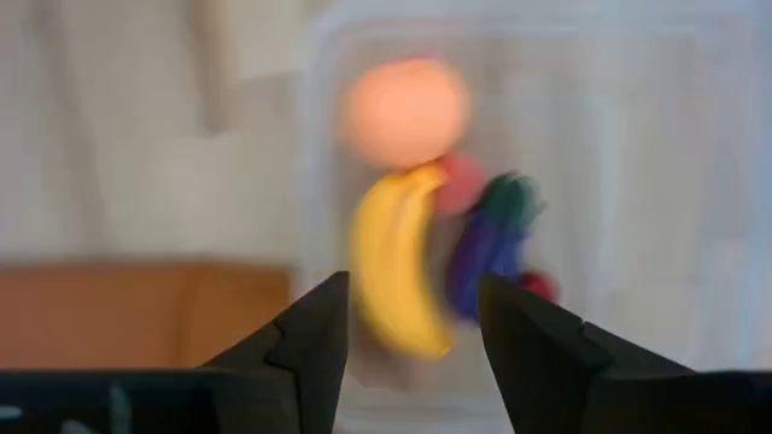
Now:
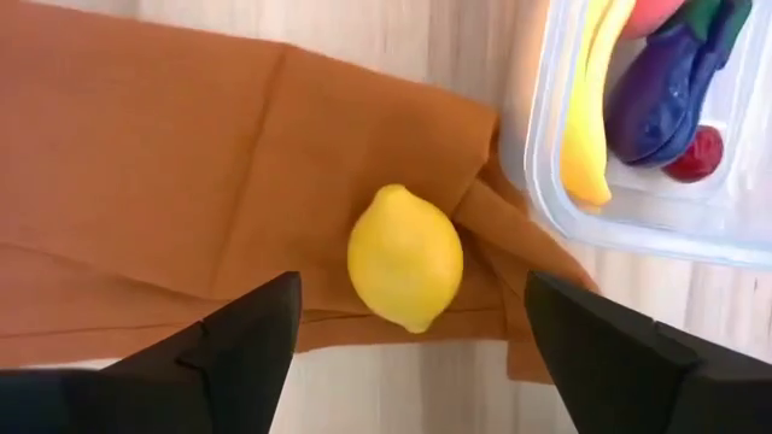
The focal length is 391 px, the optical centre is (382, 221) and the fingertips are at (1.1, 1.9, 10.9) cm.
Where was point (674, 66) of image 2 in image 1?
[478, 243]
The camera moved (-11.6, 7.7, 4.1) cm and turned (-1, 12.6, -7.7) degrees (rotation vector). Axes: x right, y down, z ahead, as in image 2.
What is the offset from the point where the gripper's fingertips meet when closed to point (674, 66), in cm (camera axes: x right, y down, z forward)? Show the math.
Same point in image 1: (478, 243)
Lens distortion: small
Corrected for the turn = (478, 243) rotated by (1, -12.6, 7.7) degrees = (387, 242)
Disparity in x = 387 - 674 = -287 px
Pixels from centre = 387 - 382 = 5 px
Depth = (focal length * move right - pixels from centre * move ahead) / disparity = (391 * (-11.6) - 5 * 4.1) / (-287) = (-4535.6 - 20.5) / (-287) = -4556.1 / (-287) = 15.9 cm
Right of the camera: about 12.1 cm
Down from the camera: about -6.4 cm
Offset = (right, down, depth) - fingertips = (12.1, -6.4, 15.9) - (1.1, 1.9, 10.9) = (11.0, -8.3, 5.0) cm
Would the fingertips close on that exact spot? no
